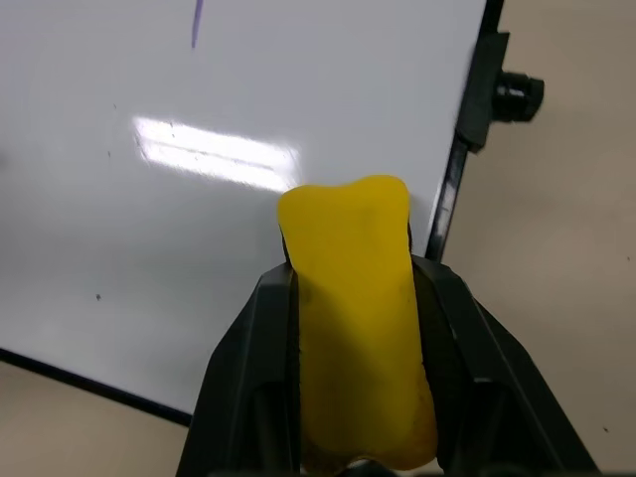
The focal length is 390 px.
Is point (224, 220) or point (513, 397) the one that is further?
point (224, 220)

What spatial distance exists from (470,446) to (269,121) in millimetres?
102

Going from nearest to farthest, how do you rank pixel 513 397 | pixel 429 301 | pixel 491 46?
pixel 513 397 < pixel 429 301 < pixel 491 46

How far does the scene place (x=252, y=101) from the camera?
125mm

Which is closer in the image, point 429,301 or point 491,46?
point 429,301

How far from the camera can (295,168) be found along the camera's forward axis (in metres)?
0.123

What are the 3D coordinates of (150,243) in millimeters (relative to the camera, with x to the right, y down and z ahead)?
(-53, 2, 127)

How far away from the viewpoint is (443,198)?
0.389ft

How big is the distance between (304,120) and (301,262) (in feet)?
0.173

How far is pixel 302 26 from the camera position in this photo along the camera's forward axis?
0.124 m

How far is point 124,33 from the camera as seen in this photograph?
13.1 centimetres

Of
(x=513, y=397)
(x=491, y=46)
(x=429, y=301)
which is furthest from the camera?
(x=491, y=46)

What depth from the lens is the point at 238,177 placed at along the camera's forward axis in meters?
0.125

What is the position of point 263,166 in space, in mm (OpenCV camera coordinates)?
(-16, -23, 124)

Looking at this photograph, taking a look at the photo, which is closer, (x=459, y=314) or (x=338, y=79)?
(x=459, y=314)

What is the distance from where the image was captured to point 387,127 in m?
0.120

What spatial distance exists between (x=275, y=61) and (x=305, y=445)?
4.30 inches

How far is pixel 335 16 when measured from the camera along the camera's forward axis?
0.123 meters

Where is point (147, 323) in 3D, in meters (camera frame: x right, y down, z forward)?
(-0.052, 0.027, 0.124)

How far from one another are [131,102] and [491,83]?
11.2 cm

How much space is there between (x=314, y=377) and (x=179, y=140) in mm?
88

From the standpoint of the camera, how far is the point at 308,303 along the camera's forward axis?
88 millimetres
